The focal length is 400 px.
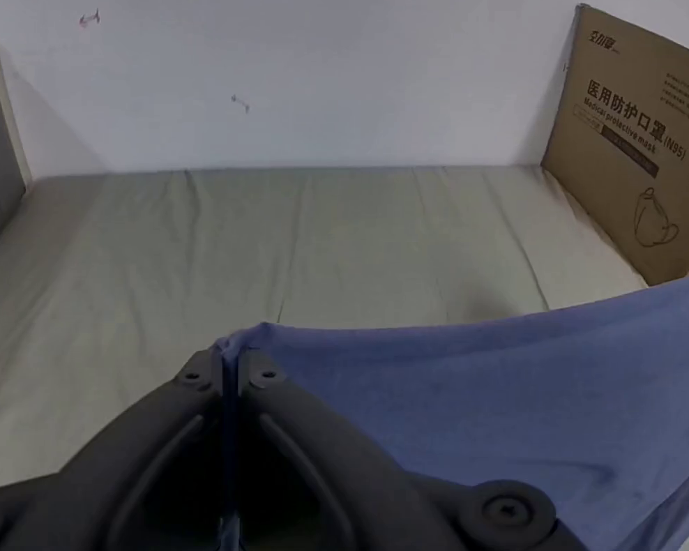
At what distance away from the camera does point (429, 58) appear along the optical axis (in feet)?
2.786

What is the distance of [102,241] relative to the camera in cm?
66.3

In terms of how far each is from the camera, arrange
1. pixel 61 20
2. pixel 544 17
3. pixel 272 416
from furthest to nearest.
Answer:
pixel 544 17 → pixel 61 20 → pixel 272 416

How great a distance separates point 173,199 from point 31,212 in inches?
13.62

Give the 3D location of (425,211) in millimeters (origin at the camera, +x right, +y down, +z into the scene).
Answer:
(183, -134, 878)

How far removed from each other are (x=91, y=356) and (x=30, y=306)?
0.555ft

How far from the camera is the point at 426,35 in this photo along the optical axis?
0.809m

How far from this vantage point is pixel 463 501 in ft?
0.214

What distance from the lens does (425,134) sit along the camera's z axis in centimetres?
99.2

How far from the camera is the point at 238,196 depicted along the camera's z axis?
2.717 feet

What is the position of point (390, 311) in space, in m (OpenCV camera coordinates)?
(0.077, 0.060, 0.660)

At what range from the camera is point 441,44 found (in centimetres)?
83.3

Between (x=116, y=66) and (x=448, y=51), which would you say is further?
(x=448, y=51)

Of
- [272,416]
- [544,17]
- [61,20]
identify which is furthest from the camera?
[544,17]

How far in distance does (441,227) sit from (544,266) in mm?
239

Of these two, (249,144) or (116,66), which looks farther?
(249,144)

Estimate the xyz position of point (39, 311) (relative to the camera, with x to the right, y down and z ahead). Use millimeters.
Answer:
(-488, 84, 521)

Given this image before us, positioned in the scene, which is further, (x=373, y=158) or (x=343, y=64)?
(x=373, y=158)

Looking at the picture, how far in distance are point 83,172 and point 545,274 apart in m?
1.104

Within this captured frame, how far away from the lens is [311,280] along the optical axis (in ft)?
2.243

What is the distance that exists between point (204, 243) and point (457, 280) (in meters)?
0.475

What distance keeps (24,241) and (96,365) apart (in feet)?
1.243

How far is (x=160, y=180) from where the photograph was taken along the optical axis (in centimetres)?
83.9
